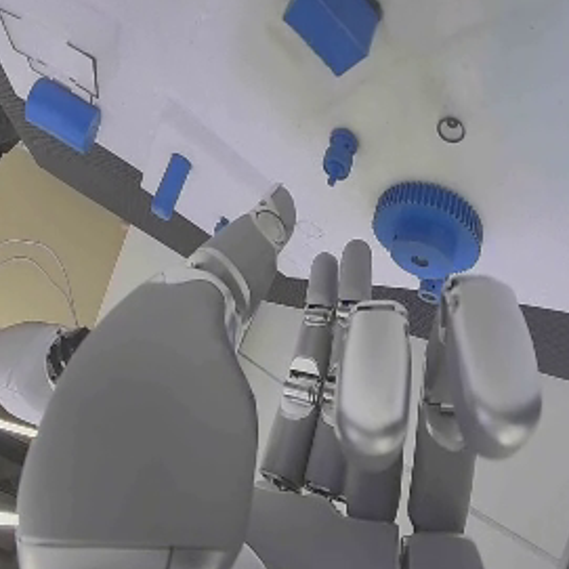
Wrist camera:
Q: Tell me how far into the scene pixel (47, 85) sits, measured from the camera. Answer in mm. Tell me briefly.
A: Looks like 155 millimeters.
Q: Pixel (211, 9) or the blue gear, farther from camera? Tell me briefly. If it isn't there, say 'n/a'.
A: Probably the blue gear.
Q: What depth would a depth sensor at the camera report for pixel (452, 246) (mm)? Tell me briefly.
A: Pixel (452, 246) sits about 134 millimeters away.
